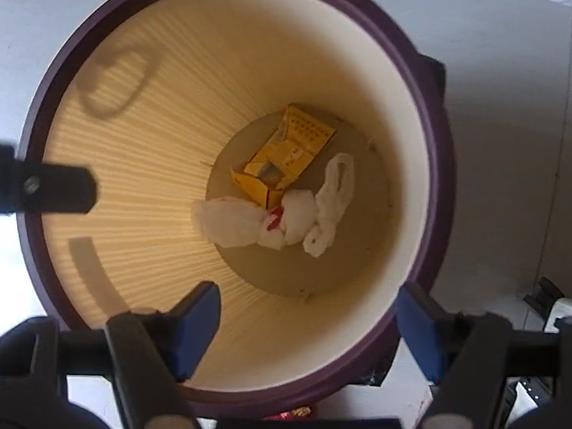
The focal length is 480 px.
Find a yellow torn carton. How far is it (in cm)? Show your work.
Pixel: (300, 137)
Opposite edges: (249, 195), (312, 116)
Size in the image = √((312 − 249)² + (195 − 116)²) = 101 px
Actual size ≈ 9.8 cm
Depth = focal length × actual size / size in the image = 480 × 9.8 / 101 = 46.6 cm
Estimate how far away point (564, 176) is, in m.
0.673
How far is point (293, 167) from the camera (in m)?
0.448
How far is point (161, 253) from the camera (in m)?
0.368
